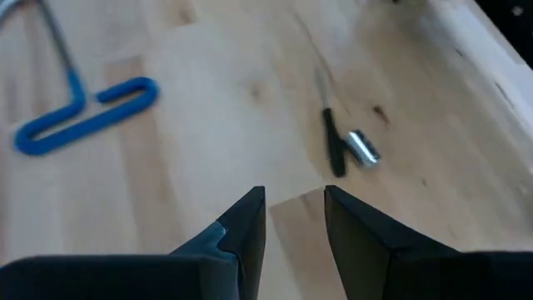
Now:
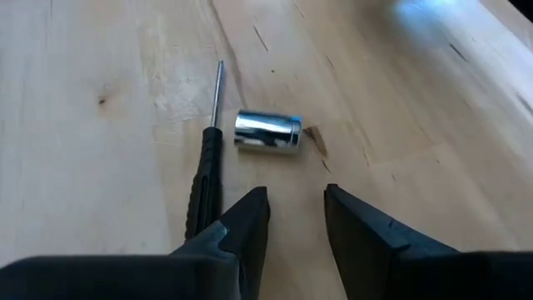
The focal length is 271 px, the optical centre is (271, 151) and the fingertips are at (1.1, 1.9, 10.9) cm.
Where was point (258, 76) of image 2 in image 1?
[342, 74]
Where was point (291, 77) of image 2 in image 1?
[361, 75]
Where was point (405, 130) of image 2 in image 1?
[430, 105]
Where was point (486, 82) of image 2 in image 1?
[475, 72]
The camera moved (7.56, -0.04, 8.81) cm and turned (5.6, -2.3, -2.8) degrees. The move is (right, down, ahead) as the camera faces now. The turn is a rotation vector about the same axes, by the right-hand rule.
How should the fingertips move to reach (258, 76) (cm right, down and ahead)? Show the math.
Same point in image 1: (342, 74)
Lens distortion: small
Corrected for the turn = (342, 74) rotated by (-5.6, 2.3, 2.8) degrees = (355, 105)
Parallax in x = 355 - 258 = 97 px
Pixels from centre = 355 - 271 = 84 px
Depth = (focal length · move right - pixels from centre · move ahead) / parallax = (271 · 7.56 - 84 · 8.81) / 97 = (2048.76 - 740.04) / 97 = 1308.72 / 97 = 13.5 cm
Right of the camera = (x - centre x) · depth / focal length = (258 - 271) · 13.5 / 271 = -0.6 cm
Down from the camera = (y - centre y) · depth / focal length = (76 - 151) · 13.5 / 271 = -3.7 cm
From the fingertips = (right, down, depth) - fingertips = (-0.6, -3.7, 13.5) - (1.1, 1.9, 10.9) = (-1.7, -5.6, 2.6) cm
Would the fingertips close on that exact spot? no
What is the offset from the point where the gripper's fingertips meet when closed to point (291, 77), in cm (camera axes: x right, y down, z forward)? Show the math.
Same point in image 1: (361, 75)
Lens distortion: small
Corrected for the turn = (361, 75) rotated by (-5.6, 2.3, 2.8) degrees = (374, 107)
Parallax in x = 374 - 291 = 83 px
Pixels from centre = 374 - 271 = 103 px
Depth = (focal length · move right - pixels from centre · move ahead) / parallax = (271 · 7.56 - 103 · 8.81) / 83 = (2048.76 - 907.43) / 83 = 1141.33 / 83 = 13.8 cm
Right of the camera = (x - centre x) · depth / focal length = (291 - 271) · 13.8 / 271 = 1.0 cm
Down from the camera = (y - centre y) · depth / focal length = (77 - 151) · 13.8 / 271 = -3.8 cm
From the fingertips = (right, down, depth) - fingertips = (1.0, -3.8, 13.8) - (1.1, 1.9, 10.9) = (-0.1, -5.7, 2.9) cm
Would the fingertips close on that exact spot? no
